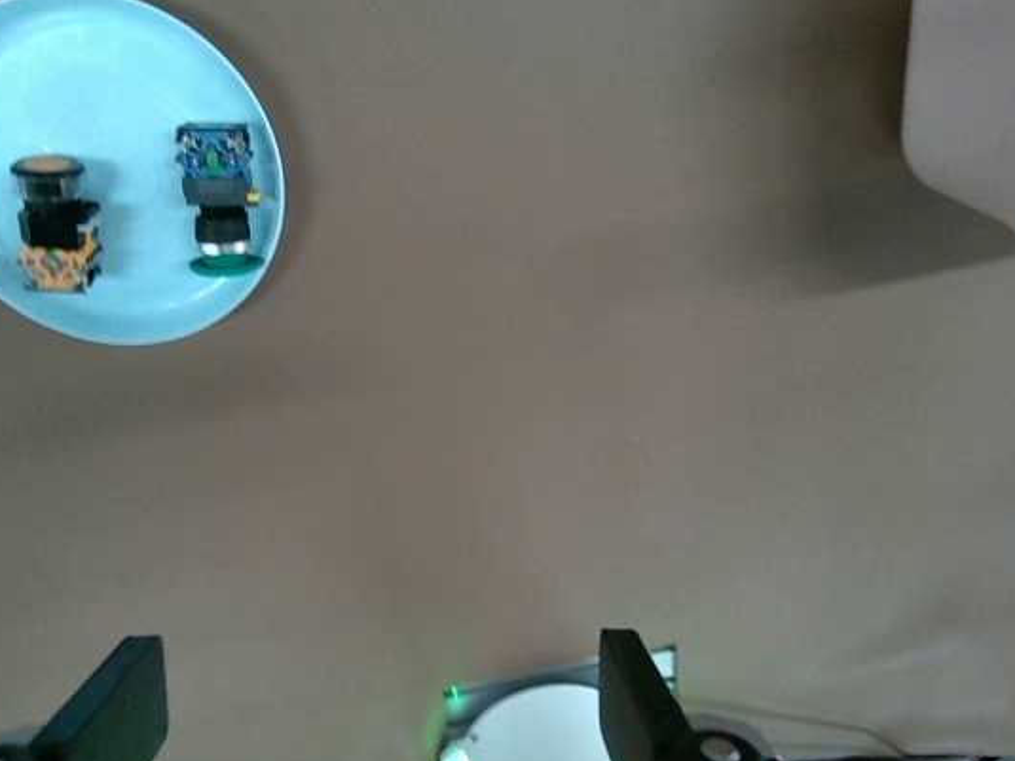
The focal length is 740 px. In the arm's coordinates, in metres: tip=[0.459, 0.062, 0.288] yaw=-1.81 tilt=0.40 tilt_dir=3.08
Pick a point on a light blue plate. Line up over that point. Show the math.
Light blue plate: at (88, 74)
Where the gripper would land: (373, 241)
Offset right in the image ≈ -0.141 m
Offset up in the image ≈ 0.096 m
Image right, in the arm's axes = (cos(yaw), sin(yaw)) = (cos(-1.81), sin(-1.81)) = (-0.237, -0.972)
Image up, in the arm's axes = (-sin(yaw), cos(yaw)) = (0.972, -0.237)
Move = offset right * image right + offset up * image up = -0.141 * (-0.237, -0.972) + 0.096 * (0.972, -0.237) = (0.127, 0.114) m
Goal = tip + move = (0.459, 0.062) + (0.127, 0.114) = (0.586, 0.176) m
Distance to move = sqrt(0.127^2 + 0.114^2) = 0.171 m
Lined up to begin with (within 0.02 m)? 0.171 >= 0.02, so no
